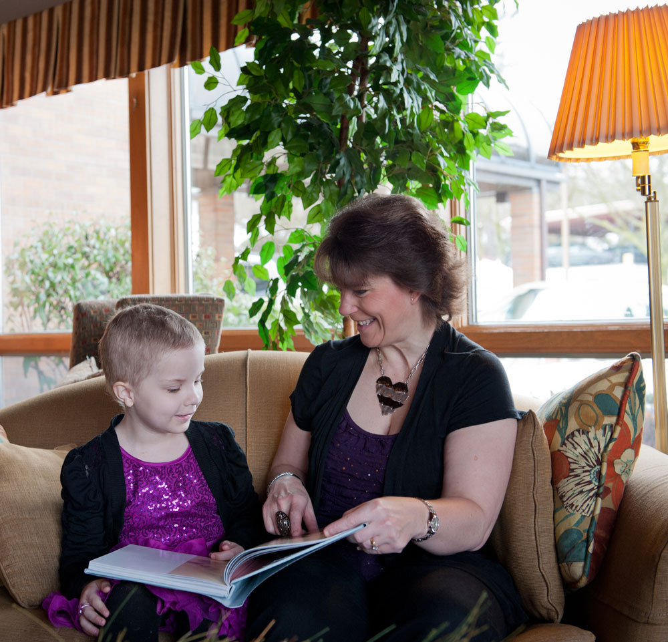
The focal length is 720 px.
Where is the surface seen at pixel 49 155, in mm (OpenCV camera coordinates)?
(-1721, -997, 4324)

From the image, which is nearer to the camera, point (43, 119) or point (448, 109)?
point (448, 109)

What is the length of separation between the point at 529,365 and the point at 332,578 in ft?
5.26

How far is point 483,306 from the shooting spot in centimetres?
283

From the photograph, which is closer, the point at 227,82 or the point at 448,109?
the point at 448,109

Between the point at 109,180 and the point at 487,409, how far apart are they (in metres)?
3.28

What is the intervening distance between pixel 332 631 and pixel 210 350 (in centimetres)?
138

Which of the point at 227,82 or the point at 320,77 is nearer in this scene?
the point at 320,77

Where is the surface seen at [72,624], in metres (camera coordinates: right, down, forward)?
(-0.48, 0.55, 1.31)

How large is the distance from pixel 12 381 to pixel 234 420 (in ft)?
10.2

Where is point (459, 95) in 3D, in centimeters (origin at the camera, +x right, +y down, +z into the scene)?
(40, -71, 226)

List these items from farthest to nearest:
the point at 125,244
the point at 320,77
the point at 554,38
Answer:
the point at 125,244 → the point at 554,38 → the point at 320,77

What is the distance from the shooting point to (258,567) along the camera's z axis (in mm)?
1141

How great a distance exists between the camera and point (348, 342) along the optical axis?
1.71 metres

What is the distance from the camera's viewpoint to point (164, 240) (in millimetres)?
3686

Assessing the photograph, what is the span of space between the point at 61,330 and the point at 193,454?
297 cm

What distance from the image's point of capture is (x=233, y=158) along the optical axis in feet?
7.29

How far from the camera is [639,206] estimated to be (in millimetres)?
2529

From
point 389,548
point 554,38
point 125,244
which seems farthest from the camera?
point 125,244

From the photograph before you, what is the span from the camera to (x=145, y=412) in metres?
1.45

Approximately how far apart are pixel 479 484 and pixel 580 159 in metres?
0.96

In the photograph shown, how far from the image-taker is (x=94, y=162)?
13.6ft

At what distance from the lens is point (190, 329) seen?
1501 mm
